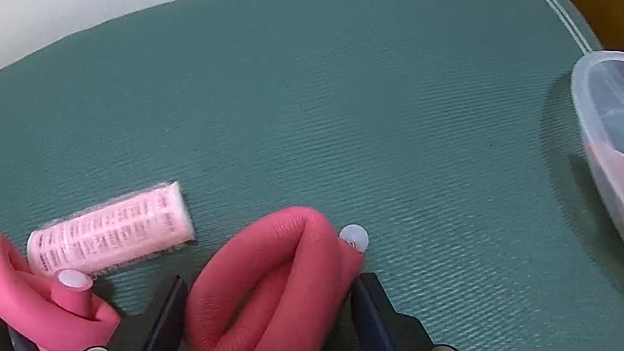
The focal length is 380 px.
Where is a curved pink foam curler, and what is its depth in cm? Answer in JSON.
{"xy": [295, 271], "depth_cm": 10.5}
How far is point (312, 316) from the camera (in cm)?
9.8
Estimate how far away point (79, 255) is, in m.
0.13
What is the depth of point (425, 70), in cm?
20.1
